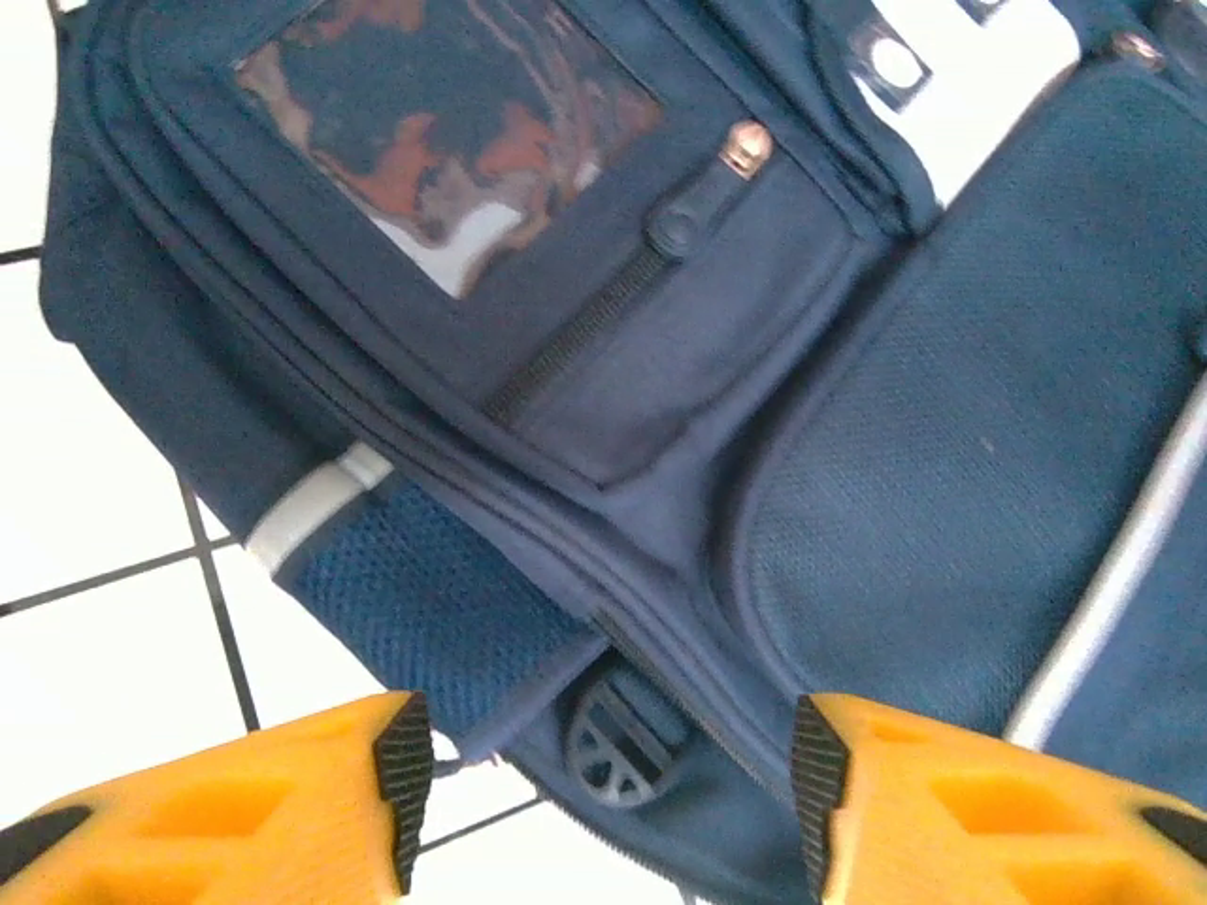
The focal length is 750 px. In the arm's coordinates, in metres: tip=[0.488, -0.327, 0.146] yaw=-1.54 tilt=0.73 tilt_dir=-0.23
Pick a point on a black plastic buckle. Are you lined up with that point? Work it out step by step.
Black plastic buckle: pixel (613, 747)
Going straight down, the gripper lands at: (524, 683)
Gap right in the picture ≈ 0.022 m
Gap up in the picture ≈ -0.016 m
Picture right, in the arm's axes = (cos(yaw), sin(yaw)) = (cos(-1.54), sin(-1.54)) = (0.031, -1.000)
Picture up, in the arm's axes = (-sin(yaw), cos(yaw)) = (1.000, 0.031)
Move = gap right × picture right + gap up × picture up = 0.022 × (0.031, -1.000) + (-0.016) × (1.000, 0.031) = (-0.015, -0.022) m
New position = tip + move = (0.488, -0.327) + (-0.015, -0.022) = (0.473, -0.349) m
Length of the move = √((-0.015)² + (-0.022)²) = 0.027 m
Lined up (within 0.02 m)? 0.027 ≥ 0.02, so no
